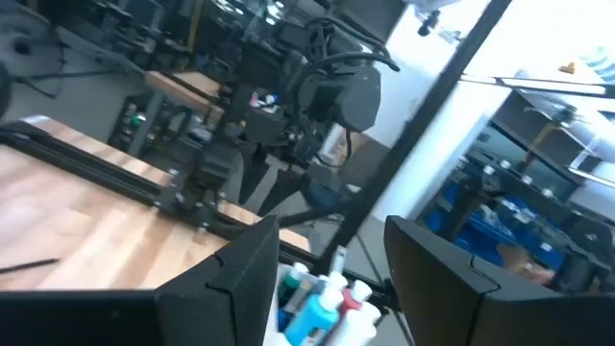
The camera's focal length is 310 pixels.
Question: Operator check: the white cap seen at (361,291) left or right of TCP?
Answer: right

Question: Quick check: fingertips to the blue paint bottle seen at (317,317), along the approach axis, how far? Measure in millimetres.
Answer: 238

Question: How far ahead along the tool axis is the white cap seen at (361,291) from the TCP? Measure in millimetres.
Answer: 307

